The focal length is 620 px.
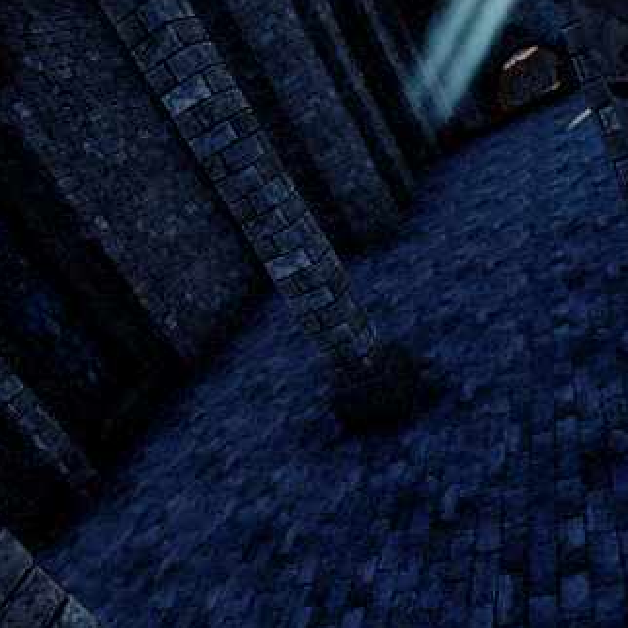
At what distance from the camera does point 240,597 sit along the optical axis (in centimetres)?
498

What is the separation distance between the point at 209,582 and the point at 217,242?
334 inches

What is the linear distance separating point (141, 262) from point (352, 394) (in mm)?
6104

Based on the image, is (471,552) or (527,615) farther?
(471,552)

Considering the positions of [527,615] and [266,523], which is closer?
[527,615]

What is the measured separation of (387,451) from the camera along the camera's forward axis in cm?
568

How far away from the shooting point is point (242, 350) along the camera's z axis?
10941 millimetres

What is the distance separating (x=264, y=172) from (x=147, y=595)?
3.93 m

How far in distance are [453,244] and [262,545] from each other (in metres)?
6.06

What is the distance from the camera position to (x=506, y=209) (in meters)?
10.0

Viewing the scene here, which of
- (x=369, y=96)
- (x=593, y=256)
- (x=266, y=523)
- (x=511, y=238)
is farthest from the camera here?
(x=369, y=96)

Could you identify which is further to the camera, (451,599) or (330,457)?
(330,457)

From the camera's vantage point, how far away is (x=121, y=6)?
16.7 feet

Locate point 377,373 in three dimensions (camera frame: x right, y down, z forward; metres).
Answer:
(0.63, 0.58, 5.97)

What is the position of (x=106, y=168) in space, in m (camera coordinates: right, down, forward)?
(-3.48, -2.46, 11.02)

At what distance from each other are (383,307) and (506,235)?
210 centimetres

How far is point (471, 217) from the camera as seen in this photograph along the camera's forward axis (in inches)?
421

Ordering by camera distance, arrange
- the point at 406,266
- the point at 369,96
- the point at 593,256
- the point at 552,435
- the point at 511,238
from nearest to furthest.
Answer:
the point at 552,435, the point at 593,256, the point at 511,238, the point at 406,266, the point at 369,96

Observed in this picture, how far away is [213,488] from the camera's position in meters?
6.92

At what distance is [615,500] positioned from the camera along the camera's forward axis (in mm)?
3760

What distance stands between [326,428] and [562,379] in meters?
2.61

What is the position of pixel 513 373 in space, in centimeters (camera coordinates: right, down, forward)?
(188, 56, 566)

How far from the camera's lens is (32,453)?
27.3ft
